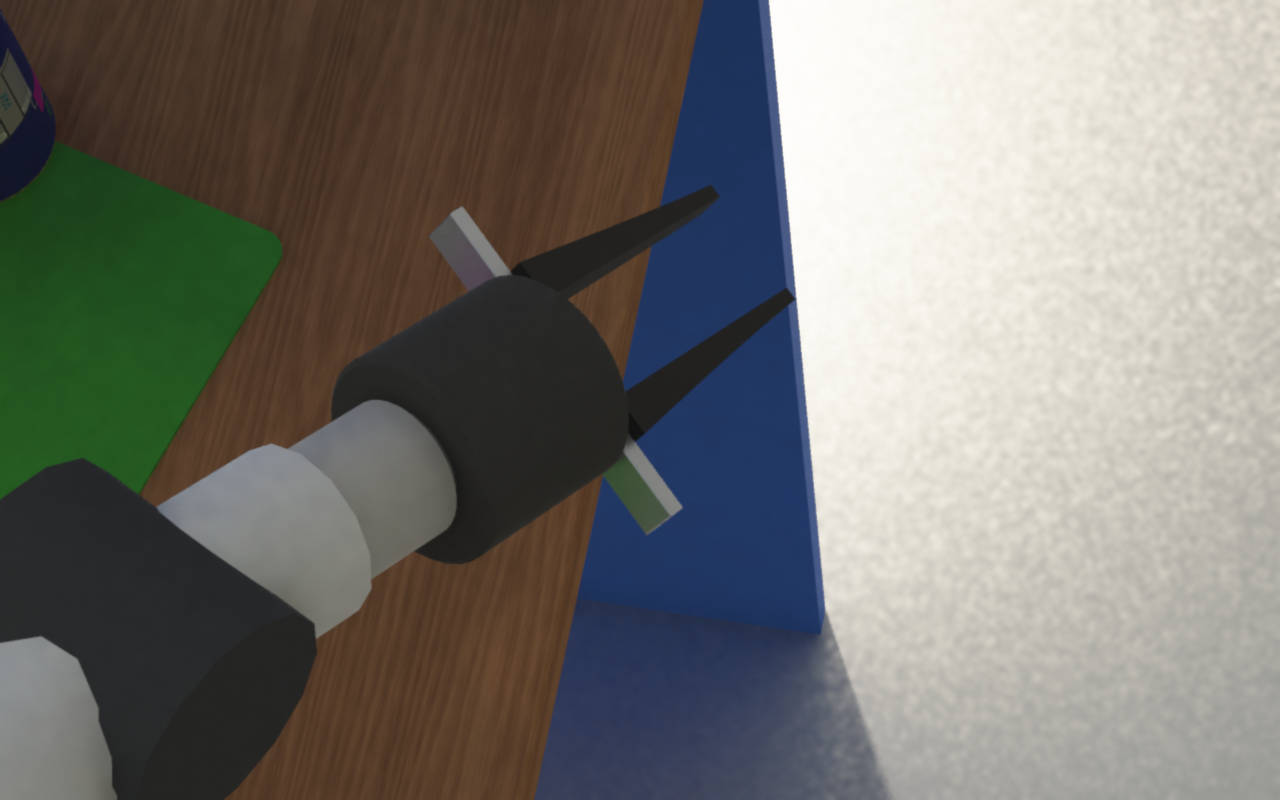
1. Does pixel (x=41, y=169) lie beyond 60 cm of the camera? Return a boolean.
true
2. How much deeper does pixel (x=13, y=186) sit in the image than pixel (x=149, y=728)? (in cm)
43.9
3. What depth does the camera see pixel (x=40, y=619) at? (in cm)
80.6
